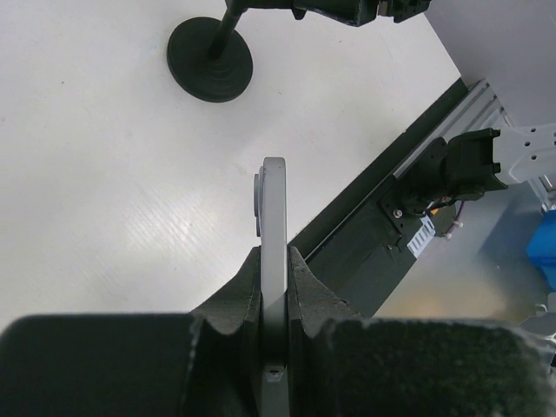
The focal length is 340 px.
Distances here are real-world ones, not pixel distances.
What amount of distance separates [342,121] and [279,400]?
0.402 meters

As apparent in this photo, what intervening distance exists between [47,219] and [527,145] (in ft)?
1.807

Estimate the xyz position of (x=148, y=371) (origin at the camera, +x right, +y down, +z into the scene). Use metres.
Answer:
(-0.012, 0.014, 0.031)

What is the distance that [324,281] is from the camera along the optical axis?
472mm

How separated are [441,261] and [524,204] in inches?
10.80

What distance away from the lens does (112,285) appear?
0.368m

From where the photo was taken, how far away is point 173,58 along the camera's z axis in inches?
16.36

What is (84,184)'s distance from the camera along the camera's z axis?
36.8 centimetres

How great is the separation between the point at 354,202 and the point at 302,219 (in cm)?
9.6

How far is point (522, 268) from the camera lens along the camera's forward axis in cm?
66.3

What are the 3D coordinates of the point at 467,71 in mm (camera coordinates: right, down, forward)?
(390, -295, 700)

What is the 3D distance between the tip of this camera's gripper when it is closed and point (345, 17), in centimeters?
21.2

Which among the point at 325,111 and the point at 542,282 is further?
the point at 542,282

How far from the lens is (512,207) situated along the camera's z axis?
674 mm

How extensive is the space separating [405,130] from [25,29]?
1.767 ft

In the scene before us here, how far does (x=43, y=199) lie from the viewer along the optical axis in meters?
0.351

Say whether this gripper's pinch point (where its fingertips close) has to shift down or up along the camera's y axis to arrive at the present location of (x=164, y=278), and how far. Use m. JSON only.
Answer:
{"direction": "down", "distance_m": 0.057}

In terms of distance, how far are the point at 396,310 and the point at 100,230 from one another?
0.425 meters

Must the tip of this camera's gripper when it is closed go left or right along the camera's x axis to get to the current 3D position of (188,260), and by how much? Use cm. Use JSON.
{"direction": "left", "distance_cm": 10.6}

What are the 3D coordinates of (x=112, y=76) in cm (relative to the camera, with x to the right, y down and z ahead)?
(-19.5, -16.0, 39.3)

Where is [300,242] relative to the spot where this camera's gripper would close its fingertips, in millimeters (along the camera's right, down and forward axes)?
(29, 22, 321)

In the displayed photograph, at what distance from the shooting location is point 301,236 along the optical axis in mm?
472

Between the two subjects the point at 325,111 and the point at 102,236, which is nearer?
the point at 102,236

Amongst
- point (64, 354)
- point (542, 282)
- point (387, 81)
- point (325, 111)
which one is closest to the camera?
point (64, 354)

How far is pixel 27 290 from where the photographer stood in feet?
1.102

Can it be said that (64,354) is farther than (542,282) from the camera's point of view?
No

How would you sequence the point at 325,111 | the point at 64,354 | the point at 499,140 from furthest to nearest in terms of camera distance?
1. the point at 325,111
2. the point at 499,140
3. the point at 64,354
